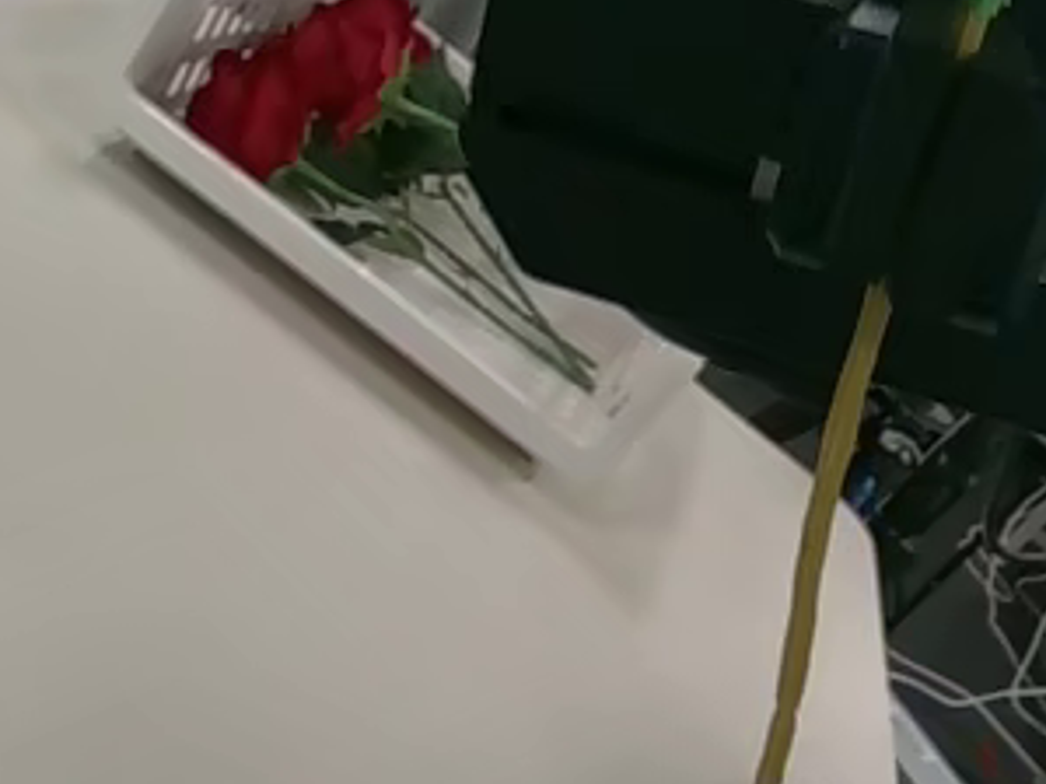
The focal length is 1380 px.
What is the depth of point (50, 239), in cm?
64.6
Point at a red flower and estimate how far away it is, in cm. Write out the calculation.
Location: (334, 71)
Edge pixels: (283, 31), (337, 145)
Span in pixels = √((337 - 283)² + (145 - 31)²) = 126 px
True span ≈ 7.3 cm
Depth = focal length · true span / span in pixels = 1380 · 7.3 / 126 = 80.0 cm
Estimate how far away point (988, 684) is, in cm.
345.1
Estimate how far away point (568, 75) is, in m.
0.18
